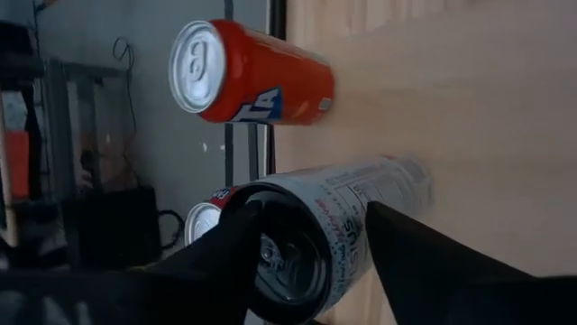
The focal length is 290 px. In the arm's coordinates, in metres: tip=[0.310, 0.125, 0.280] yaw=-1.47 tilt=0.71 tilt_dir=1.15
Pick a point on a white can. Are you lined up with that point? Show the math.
White can: at (361, 193)
Spot straight below the gripper: (317, 215)
Gap right in the picture ≈ 0.002 m
Gap up in the picture ≈ 0.005 m
Picture right, in the arm's axes = (cos(yaw), sin(yaw)) = (cos(-1.47), sin(-1.47)) = (0.101, -0.995)
Picture up, in the arm's axes = (-sin(yaw), cos(yaw)) = (0.995, 0.101)
Move = gap right · picture right + gap up · picture up = 0.002 · (0.101, -0.995) + 0.005 · (0.995, 0.101) = (0.005, -0.001) m
Goal = tip + move = (0.310, 0.125) + (0.005, -0.001) = (0.315, 0.124) m
Length of the move = √(0.005² + (-0.001)²) = 0.005 m
Lined up (within 0.02 m)? 0.005 < 0.02, so yes
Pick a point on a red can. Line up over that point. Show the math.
Red can: at (257, 86)
Spot straight below the gripper: (317, 215)
Gap right in the picture ≈ -0.066 m
Gap up in the picture ≈ 0.065 m
Picture right, in the arm's axes = (cos(yaw), sin(yaw)) = (cos(-1.47), sin(-1.47)) = (0.101, -0.995)
Picture up, in the arm's axes = (-sin(yaw), cos(yaw)) = (0.995, 0.101)
Move = gap right · picture right + gap up · picture up = -0.066 · (0.101, -0.995) + 0.065 · (0.995, 0.101) = (0.058, 0.072) m
Goal = tip + move = (0.310, 0.125) + (0.058, 0.072) = (0.368, 0.197) m
Length of the move = √(0.058² + 0.072²) = 0.092 m
Already lined up (within 0.02 m)? 0.092 ≥ 0.02, so no
